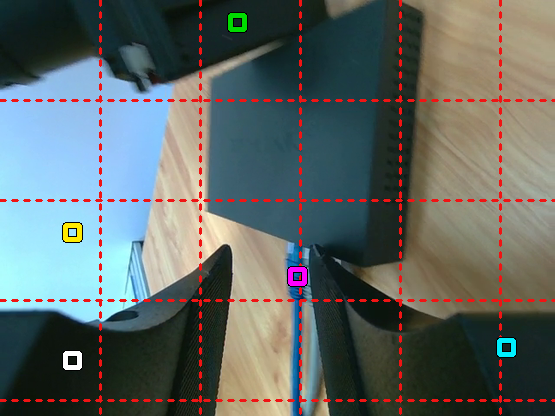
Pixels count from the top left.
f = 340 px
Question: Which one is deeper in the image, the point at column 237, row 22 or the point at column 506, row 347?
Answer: point at column 237, row 22

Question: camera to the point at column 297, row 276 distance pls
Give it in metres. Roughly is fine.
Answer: 0.18

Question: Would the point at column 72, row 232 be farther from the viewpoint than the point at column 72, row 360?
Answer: Yep.

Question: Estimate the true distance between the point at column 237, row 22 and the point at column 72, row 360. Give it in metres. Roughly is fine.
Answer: 0.14

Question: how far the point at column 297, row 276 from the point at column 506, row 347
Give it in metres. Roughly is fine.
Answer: 0.15

